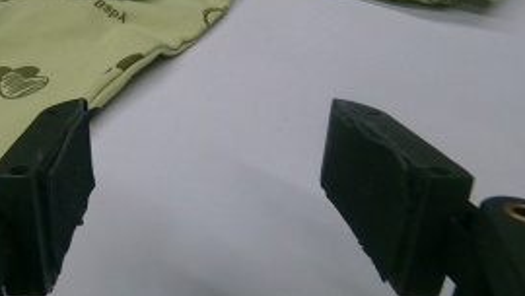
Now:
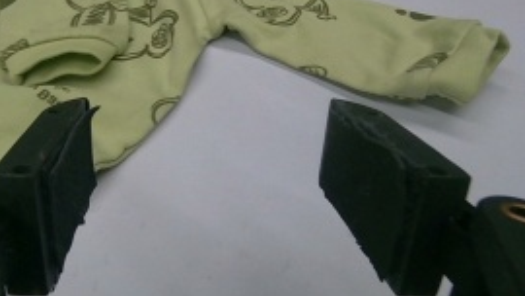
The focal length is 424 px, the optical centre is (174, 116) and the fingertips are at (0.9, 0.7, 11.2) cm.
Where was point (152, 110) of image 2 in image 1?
[203, 14]
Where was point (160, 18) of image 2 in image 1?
out of view
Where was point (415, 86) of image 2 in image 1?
out of view
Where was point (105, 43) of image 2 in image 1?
out of view
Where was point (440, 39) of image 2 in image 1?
out of view
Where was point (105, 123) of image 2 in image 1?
[161, 24]
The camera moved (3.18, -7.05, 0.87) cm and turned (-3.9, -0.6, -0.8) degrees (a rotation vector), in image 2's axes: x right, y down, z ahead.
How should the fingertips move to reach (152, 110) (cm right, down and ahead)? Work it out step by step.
Same point in image 1: (203, 14)
Lens distortion: small
Corrected for the turn = (203, 14) rotated by (3.9, 0.6, 0.8) degrees = (210, -17)
Parallax in y = -17 − 110 = -127 px
Pixels from centre = -17 − 116 = -133 px
Depth = (focal length × move down − pixels from centre × move ahead) / parallax = (424 × (-7.05) − (-133) × 0.87) / (-127) = (-2989.2 − (-115.71)) / (-127) = -2873.49 / (-127) = 22.6 cm
Right of the camera = (x − centre x) × depth / focal length = (152 − 174) × 22.6 / 424 = -1.2 cm
Down from the camera = (y − centre y) × depth / focal length = (110 − 116) × 22.6 / 424 = -0.3 cm
From the fingertips = (right, down, depth) − fingertips = (-1.2, -0.3, 22.6) − (0.9, 0.7, 11.2) = (-2.1, -1.0, 11.4) cm
Between the fingers? no
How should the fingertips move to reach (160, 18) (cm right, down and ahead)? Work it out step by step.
Same point in image 1: out of view, so can't triangulate
Depth by eye ≈ 28.8 cm
Right of the camera = (x − centre x) × depth / focal length = (160 − 174) × 28.8 / 424 = -1.0 cm
Down from the camera = (y − centre y) × depth / focal length = (18 − 116) × 28.8 / 424 = -6.7 cm
From the fingertips = (right, down, depth) − fingertips = (-1.0, -6.7, 28.8) − (0.9, 0.7, 11.2) = (-1.9, -7.4, 17.6) cm
Between the fingers? no
